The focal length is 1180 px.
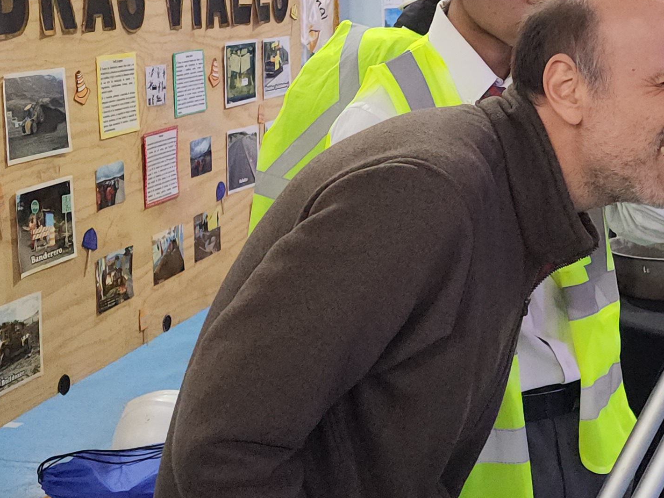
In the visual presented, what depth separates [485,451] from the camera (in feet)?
5.45

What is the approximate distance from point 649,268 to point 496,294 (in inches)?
69.7

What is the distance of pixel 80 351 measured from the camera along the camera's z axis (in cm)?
336

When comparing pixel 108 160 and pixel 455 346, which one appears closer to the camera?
pixel 455 346

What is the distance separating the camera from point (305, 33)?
20.2 ft

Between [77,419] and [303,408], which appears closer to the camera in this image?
[303,408]

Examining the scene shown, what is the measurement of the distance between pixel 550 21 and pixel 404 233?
35cm

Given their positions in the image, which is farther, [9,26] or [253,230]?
[9,26]

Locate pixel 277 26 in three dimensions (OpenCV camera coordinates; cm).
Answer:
(-20, -85, 457)

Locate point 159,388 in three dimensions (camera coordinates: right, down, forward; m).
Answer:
(-0.71, 0.58, 5.14)

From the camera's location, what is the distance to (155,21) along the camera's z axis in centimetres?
362

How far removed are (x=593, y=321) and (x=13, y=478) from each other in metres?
3.05

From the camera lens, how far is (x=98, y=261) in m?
3.41

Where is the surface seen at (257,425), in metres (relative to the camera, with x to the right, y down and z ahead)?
(-0.06, 0.16, 1.07)

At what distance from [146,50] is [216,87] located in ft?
1.63

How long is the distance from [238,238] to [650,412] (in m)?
2.92

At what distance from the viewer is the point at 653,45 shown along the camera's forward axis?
122 cm

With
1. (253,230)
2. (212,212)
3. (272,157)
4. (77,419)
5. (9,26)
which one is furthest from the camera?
(77,419)

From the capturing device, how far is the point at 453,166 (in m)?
1.12

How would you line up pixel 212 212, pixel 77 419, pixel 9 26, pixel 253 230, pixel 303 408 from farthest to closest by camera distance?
pixel 77 419 > pixel 212 212 > pixel 9 26 > pixel 253 230 > pixel 303 408

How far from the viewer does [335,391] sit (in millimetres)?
1093

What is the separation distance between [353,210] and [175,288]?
111 inches

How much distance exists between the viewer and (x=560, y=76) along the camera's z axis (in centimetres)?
124
